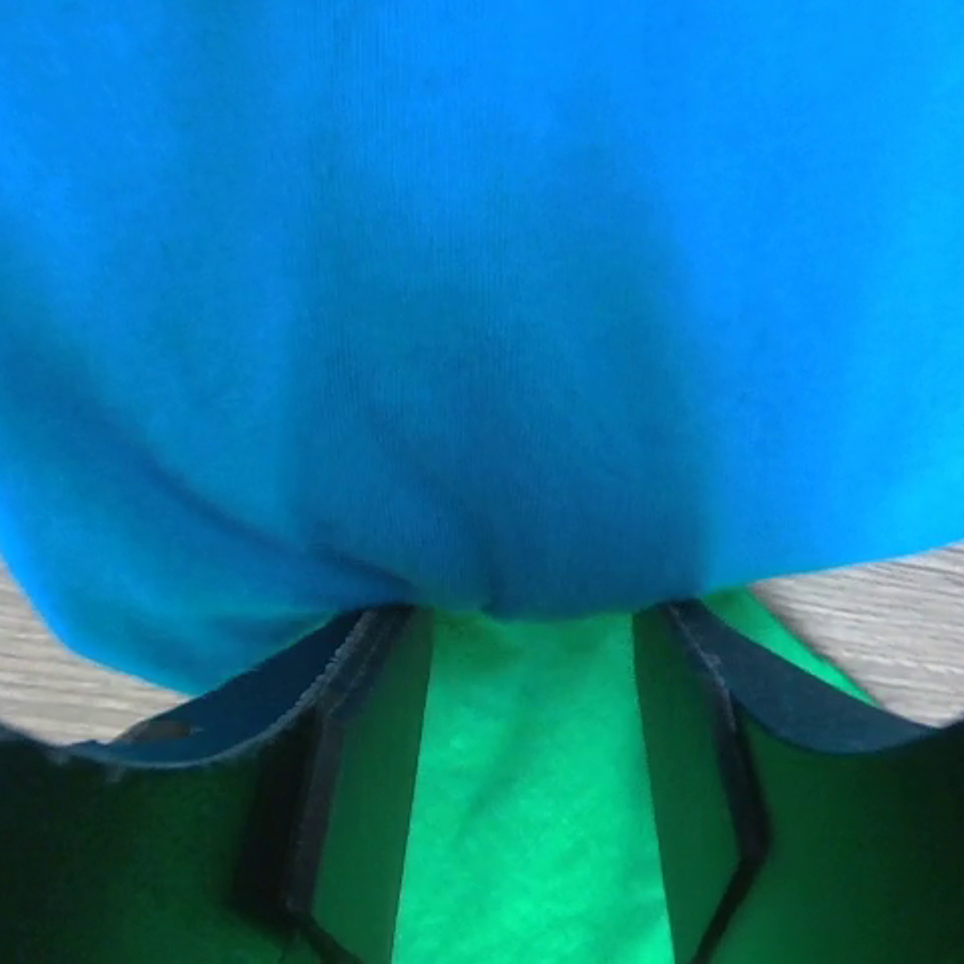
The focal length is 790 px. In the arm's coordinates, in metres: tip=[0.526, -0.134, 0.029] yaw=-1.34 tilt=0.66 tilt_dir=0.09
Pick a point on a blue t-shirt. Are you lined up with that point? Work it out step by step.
Blue t-shirt: at (535, 310)
Going straight down, the gripper lands at: (530, 582)
Error right in the picture ≈ -0.001 m
Error up in the picture ≈ 0.051 m
Picture right, in the arm's axes = (cos(yaw), sin(yaw)) = (cos(-1.34), sin(-1.34)) = (0.229, -0.973)
Picture up, in the arm's axes = (-sin(yaw), cos(yaw)) = (0.973, 0.229)
Move = error right * picture right + error up * picture up = -0.001 * (0.229, -0.973) + 0.051 * (0.973, 0.229) = (0.049, 0.013) m
New position = tip + move = (0.526, -0.134) + (0.049, 0.013) = (0.575, -0.121) m
Length of the move = sqrt(0.049^2 + 0.013^2) = 0.051 m
Lined up (within 0.02 m)? 0.051 >= 0.02, so no
